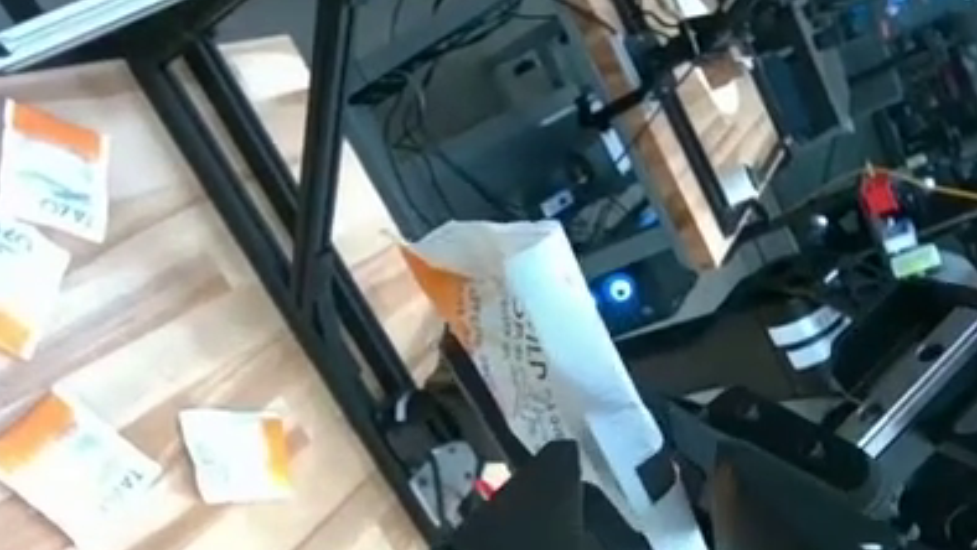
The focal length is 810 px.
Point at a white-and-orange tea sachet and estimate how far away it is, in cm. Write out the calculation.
Pixel: (58, 459)
Opposite edges: (17, 421), (132, 516)
Size in the image = sqrt((132 - 17)^2 + (516 - 421)^2) = 149 px
Actual size: about 8.5 cm
Distance from the camera = focal length * actual size / size in the image = 810 * 8.5 / 149 = 46.2 cm
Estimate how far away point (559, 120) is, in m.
2.531
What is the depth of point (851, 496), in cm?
15.6
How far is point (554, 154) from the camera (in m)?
2.444
